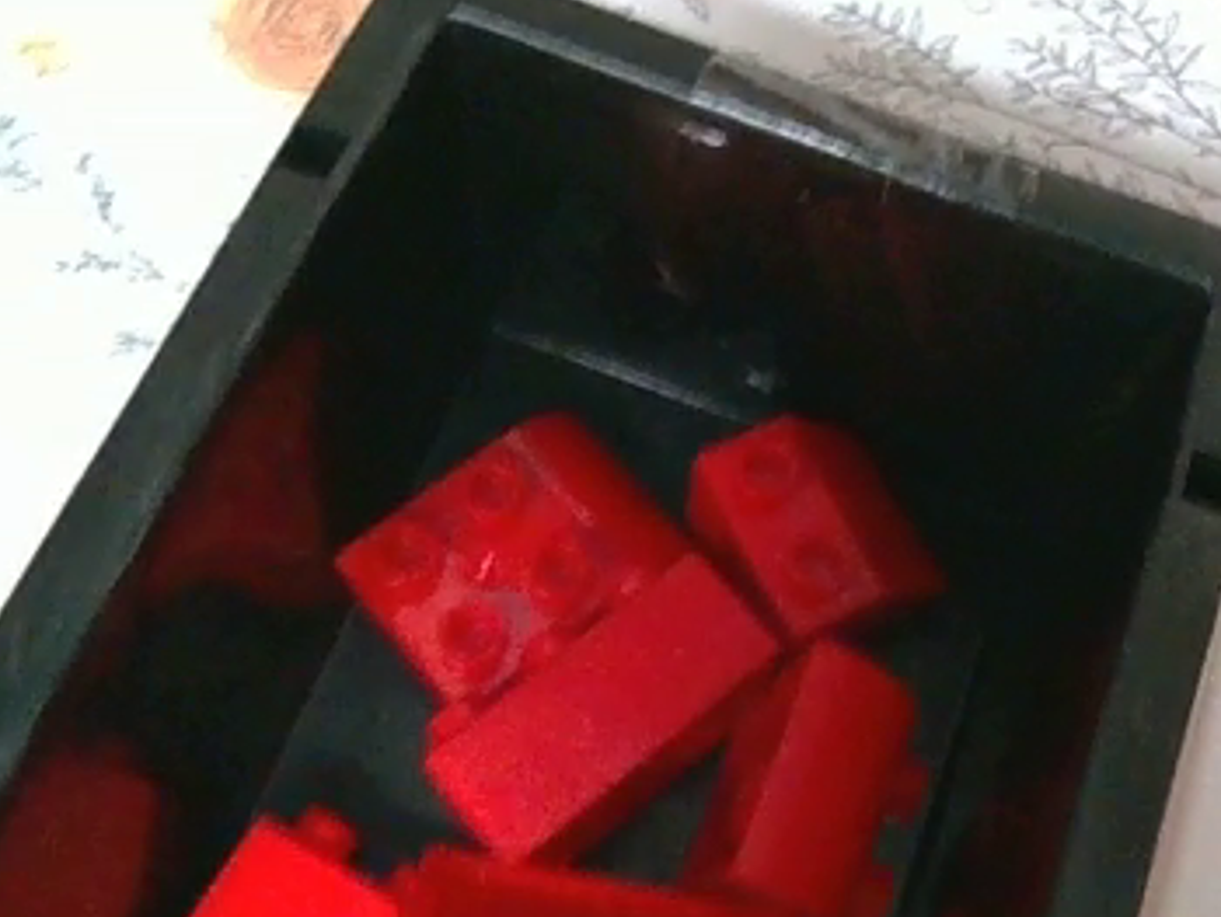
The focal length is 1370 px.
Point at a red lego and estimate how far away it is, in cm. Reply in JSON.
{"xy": [793, 510], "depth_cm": 19.9}
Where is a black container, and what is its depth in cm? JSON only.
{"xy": [532, 207], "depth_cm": 20.0}
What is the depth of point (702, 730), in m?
0.19
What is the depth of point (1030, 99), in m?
0.27
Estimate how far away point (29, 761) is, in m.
0.14
